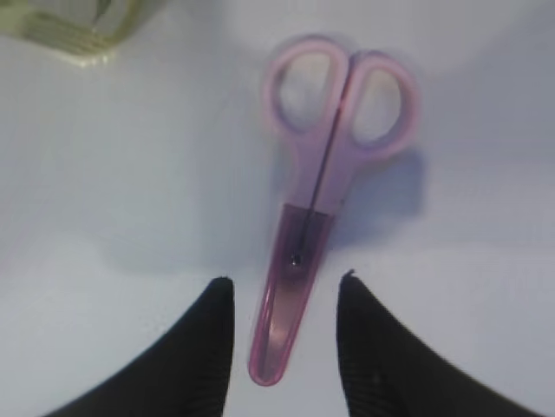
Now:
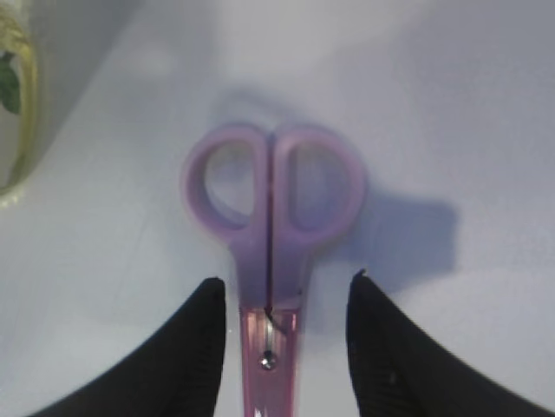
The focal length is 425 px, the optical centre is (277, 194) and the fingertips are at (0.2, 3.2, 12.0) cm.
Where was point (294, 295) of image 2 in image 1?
[336, 202]
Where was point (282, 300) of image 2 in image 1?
[325, 203]
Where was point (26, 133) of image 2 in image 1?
out of view
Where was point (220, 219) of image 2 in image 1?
[287, 122]
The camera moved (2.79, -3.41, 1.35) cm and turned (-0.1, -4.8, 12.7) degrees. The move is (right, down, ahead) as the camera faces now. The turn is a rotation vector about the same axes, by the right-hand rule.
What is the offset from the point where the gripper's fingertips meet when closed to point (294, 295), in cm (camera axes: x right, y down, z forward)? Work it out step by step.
In image 1: (336, 202)
Lens distortion: small
Without the rotation = (336, 202) rotated by (0.1, 4.8, -12.7) degrees = (373, 184)
Shift in y = 184 − 295 = -111 px
Pixels from centre = 184 − 194 = -10 px
Depth = (focal length × move down − pixels from centre × move ahead) / shift = (425 × (-3.41) − (-10) × 1.35) / (-111) = (-1449.25 − (-13.5)) / (-111) = -1435.75 / (-111) = 12.9 cm
Right of the camera = (x − centre x) × depth / focal length = (294 − 277) × 12.9 / 425 = 0.5 cm
Down from the camera = (y − centre y) × depth / focal length = (295 − 194) × 12.9 / 425 = 3.1 cm
From the fingertips = (right, down, depth) − fingertips = (0.5, 3.1, 12.9) − (0.2, 3.2, 12.0) = (0.3, -0.1, 0.9) cm
If I closed now, would that point be between the fingertips? maybe
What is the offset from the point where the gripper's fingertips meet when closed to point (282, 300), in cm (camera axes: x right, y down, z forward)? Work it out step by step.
In image 1: (325, 203)
Lens distortion: small
Without the rotation = (325, 203) rotated by (0.1, 4.8, -12.7) degrees = (362, 187)
Shift in y = 187 − 300 = -113 px
Pixels from centre = 187 − 194 = -7 px
Depth = (focal length × move down − pixels from centre × move ahead) / shift = (425 × (-3.41) − (-7) × 1.35) / (-113) = (-1449.25 − (-9.45)) / (-113) = -1439.8 / (-113) = 12.7 cm
Right of the camera = (x − centre x) × depth / focal length = (282 − 277) × 12.7 / 425 = 0.1 cm
Down from the camera = (y − centre y) × depth / focal length = (300 − 194) × 12.7 / 425 = 3.2 cm
From the fingertips = (right, down, depth) − fingertips = (0.1, 3.2, 12.7) − (0.2, 3.2, 12.0) = (-0.1, 0.0, 0.7) cm
If I closed now, would that point be between the fingertips? maybe
